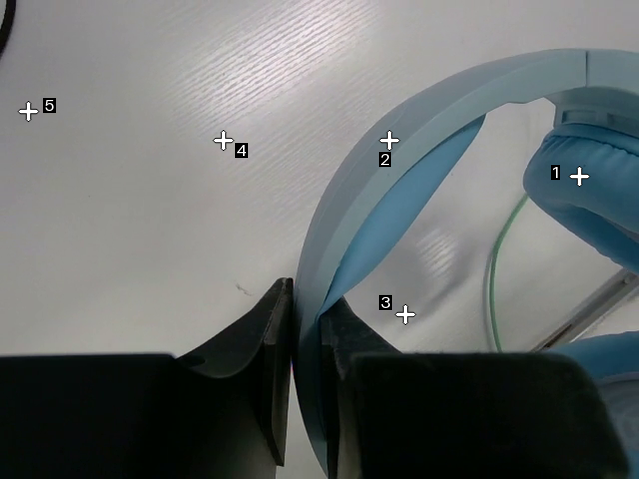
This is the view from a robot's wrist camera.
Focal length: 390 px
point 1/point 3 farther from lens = point 3
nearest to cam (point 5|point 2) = point 2
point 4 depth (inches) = 10.5
